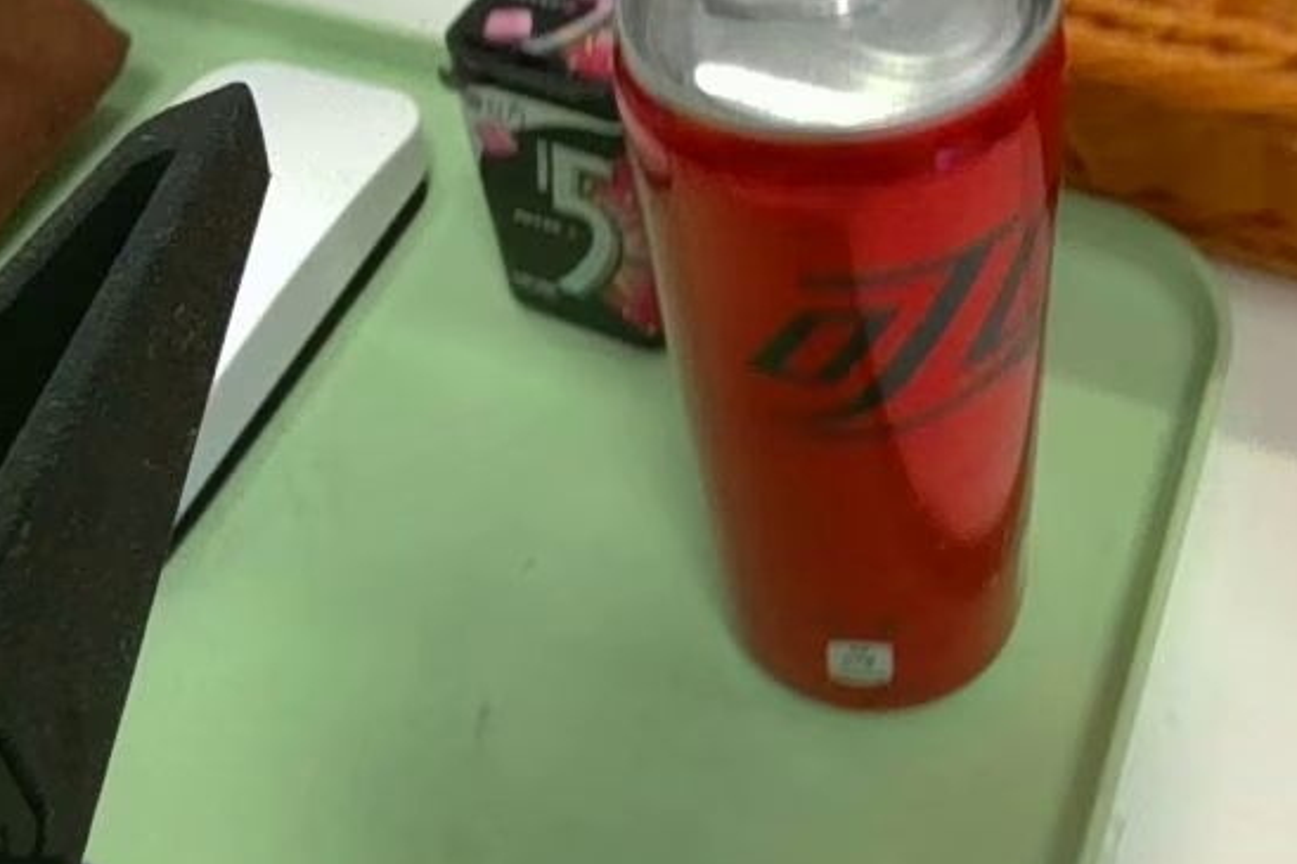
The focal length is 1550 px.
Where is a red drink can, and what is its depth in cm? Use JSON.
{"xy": [841, 8], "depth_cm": 17.9}
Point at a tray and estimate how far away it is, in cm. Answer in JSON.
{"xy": [481, 796], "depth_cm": 26.7}
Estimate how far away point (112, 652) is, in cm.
9.5
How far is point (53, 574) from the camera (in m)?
0.09
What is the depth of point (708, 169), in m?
0.18
